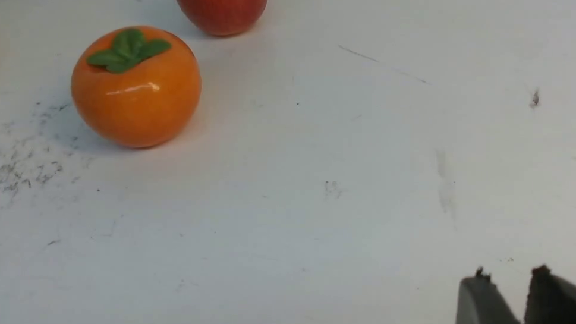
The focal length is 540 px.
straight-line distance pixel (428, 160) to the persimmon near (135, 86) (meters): 0.184
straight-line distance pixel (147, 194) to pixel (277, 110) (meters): 0.111
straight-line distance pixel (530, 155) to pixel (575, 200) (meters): 0.041
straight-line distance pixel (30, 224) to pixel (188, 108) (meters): 0.120
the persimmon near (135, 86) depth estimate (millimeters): 333
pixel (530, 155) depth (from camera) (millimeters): 320
